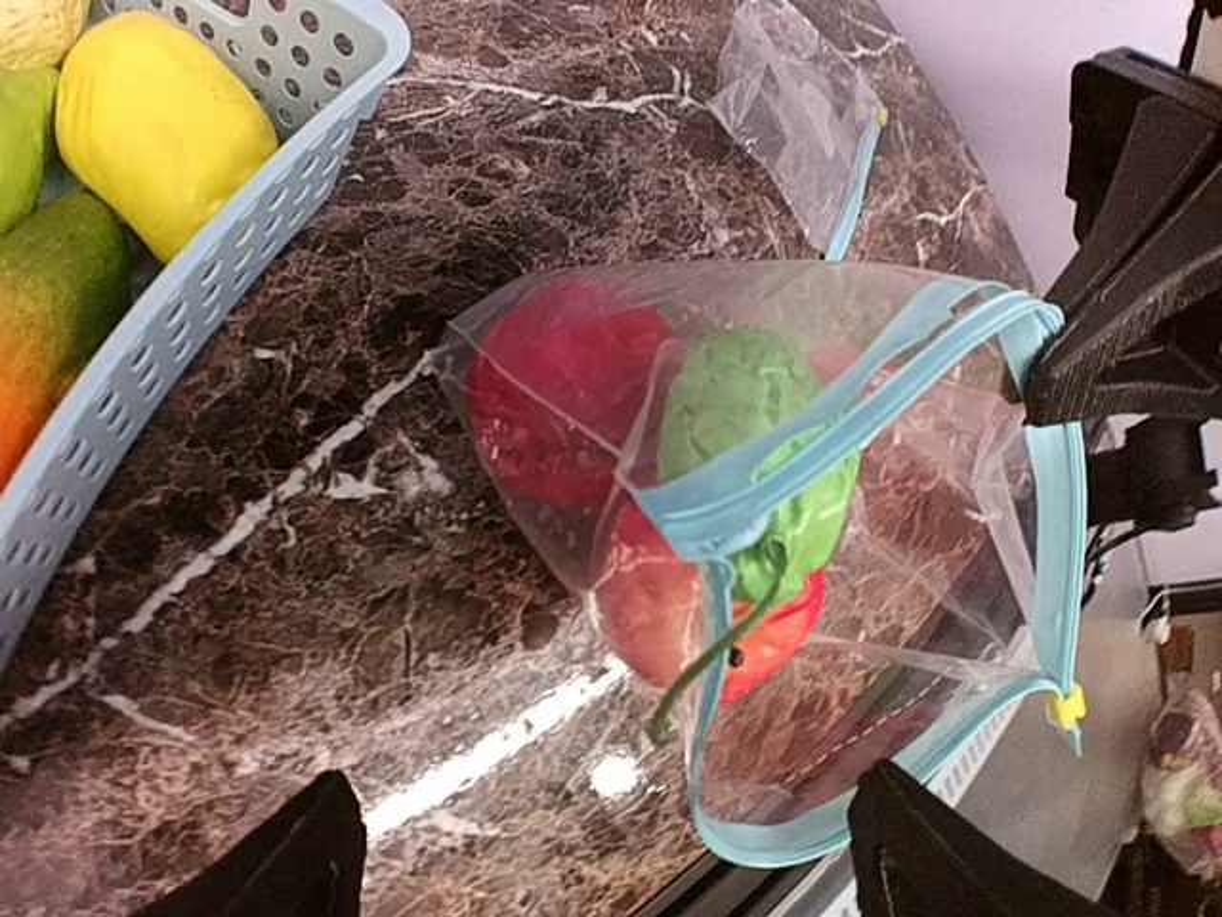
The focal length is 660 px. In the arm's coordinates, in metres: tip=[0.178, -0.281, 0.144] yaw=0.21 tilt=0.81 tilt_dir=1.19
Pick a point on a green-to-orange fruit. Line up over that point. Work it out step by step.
Green-to-orange fruit: pixel (65, 262)
Spot straight below the gripper: (410, 701)
Error right in the picture ≈ -0.115 m
Error up in the picture ≈ 0.112 m
Picture right, in the arm's axes = (cos(yaw), sin(yaw)) = (cos(0.21), sin(0.21)) = (0.978, 0.208)
Picture up, in the arm's axes = (-sin(yaw), cos(yaw)) = (-0.208, 0.978)
Move = error right × picture right + error up × picture up = -0.115 × (0.978, 0.208) + 0.112 × (-0.208, 0.978) = (-0.136, 0.086) m
New position = tip + move = (0.178, -0.281) + (-0.136, 0.086) = (0.042, -0.195) m
Length of the move = √((-0.136)² + 0.086²) = 0.161 m
Lined up already (within 0.02 m)? 0.161 ≥ 0.02, so no
